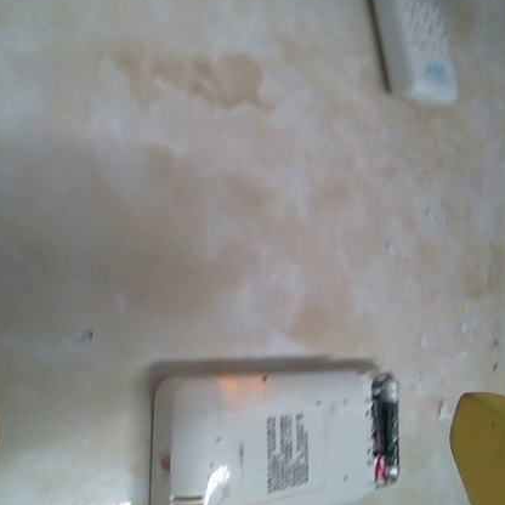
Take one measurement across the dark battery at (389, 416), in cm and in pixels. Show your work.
Real size ≈ 4.5 cm
Edges: (388, 378), (391, 481)
Apparent size = √((391 − 388)² + (481 − 378)²) = 103 px
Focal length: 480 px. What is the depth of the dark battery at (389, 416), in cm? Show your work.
Depth = focal length × real size ÷ apparent size = 480 × 4.5 ÷ 103 = 21.0 cm
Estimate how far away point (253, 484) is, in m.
0.163
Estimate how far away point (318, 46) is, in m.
0.254
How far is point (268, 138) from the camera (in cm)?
22.0
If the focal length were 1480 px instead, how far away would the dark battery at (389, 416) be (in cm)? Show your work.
Depth = focal length × real size ÷ apparent size = 1480 × 4.5 ÷ 103 = 64.7 cm
